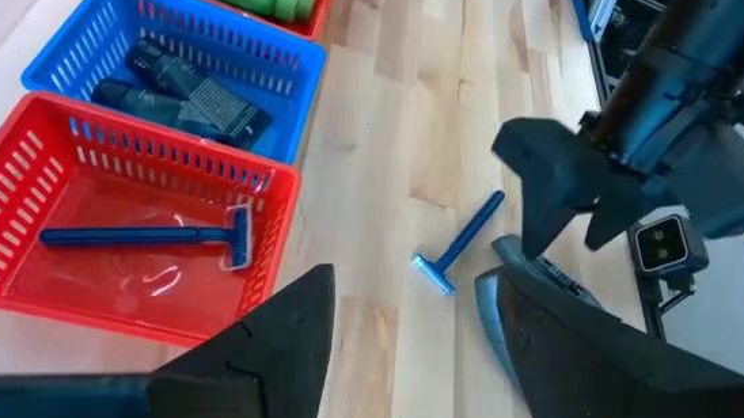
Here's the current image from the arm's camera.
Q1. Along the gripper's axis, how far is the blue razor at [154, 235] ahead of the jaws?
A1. 14.4 cm

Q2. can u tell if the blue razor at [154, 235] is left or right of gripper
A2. left

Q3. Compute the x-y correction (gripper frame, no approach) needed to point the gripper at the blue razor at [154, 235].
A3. 14.4 cm left / 5.0 cm down

